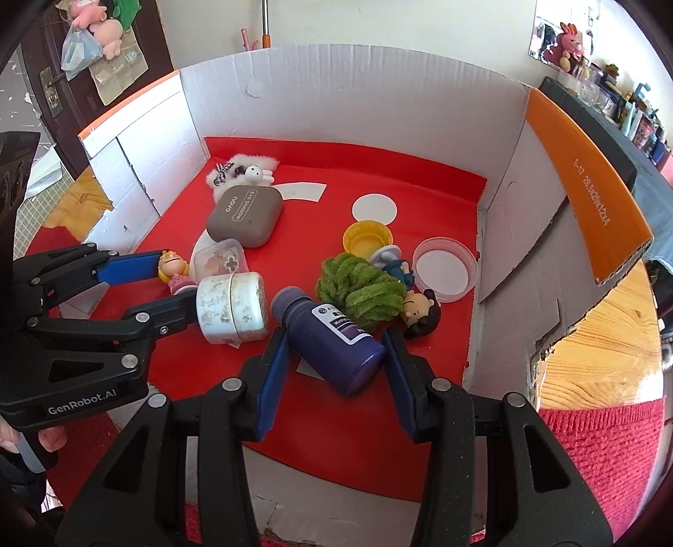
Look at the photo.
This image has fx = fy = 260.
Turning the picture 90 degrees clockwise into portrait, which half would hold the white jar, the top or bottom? top
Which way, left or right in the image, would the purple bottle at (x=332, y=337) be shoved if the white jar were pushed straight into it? right
